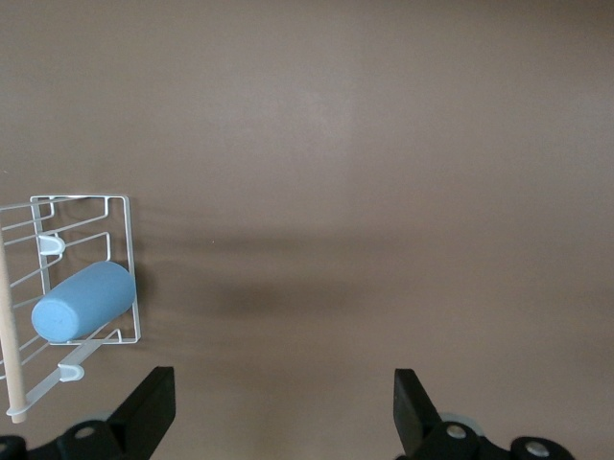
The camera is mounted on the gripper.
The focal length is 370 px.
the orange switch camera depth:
not in the image
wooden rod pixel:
(10, 345)
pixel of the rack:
(127, 252)
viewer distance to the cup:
17 inches
